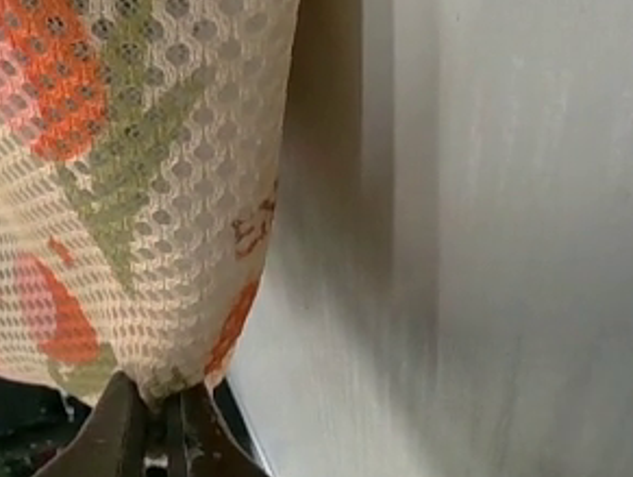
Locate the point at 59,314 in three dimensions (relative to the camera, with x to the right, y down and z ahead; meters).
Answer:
(-0.041, 0.012, 0.133)

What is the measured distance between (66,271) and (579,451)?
0.075 m

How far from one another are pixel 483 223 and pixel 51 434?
1.293 feet

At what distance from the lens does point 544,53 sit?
6.4cm

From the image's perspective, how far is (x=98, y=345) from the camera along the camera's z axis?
13.2 cm

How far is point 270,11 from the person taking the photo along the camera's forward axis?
0.095m

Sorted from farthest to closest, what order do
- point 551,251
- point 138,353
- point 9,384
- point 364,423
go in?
1. point 9,384
2. point 364,423
3. point 138,353
4. point 551,251

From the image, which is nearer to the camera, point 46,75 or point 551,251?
point 551,251

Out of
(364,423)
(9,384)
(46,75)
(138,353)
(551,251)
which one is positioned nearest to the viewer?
(551,251)

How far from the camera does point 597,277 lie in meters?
0.068

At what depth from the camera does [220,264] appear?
0.118 metres

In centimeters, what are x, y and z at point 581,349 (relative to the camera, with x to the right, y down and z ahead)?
(2.2, 0.9, 7.4)

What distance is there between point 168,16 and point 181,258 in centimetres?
3.5

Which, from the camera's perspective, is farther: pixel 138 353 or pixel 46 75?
pixel 138 353

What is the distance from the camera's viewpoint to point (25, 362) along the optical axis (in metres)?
0.151

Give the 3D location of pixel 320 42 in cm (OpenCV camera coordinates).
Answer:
(0.0, -2.5, 11.1)

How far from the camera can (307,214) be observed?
14.8 centimetres

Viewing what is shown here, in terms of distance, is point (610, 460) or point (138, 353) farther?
point (138, 353)

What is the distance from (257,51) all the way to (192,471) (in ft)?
0.160

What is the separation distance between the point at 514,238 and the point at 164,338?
61 mm

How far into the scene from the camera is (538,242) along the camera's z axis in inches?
2.96

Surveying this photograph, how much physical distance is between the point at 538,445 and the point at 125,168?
5.6 cm

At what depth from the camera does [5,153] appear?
0.106 meters
